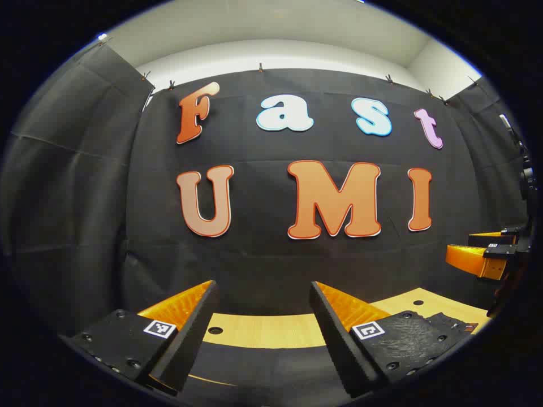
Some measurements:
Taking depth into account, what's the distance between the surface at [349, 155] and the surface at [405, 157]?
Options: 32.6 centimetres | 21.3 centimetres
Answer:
32.6 centimetres
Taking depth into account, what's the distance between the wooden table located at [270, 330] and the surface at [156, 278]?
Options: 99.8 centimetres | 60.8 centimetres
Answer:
60.8 centimetres
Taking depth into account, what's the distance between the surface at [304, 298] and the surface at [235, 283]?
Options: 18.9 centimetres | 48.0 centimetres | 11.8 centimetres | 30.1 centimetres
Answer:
30.1 centimetres
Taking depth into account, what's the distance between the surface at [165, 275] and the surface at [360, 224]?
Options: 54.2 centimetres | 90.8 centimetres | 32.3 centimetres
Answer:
90.8 centimetres
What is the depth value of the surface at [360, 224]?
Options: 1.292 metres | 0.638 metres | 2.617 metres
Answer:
0.638 metres
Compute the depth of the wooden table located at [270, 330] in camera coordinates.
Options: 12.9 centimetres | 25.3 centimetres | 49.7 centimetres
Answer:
49.7 centimetres
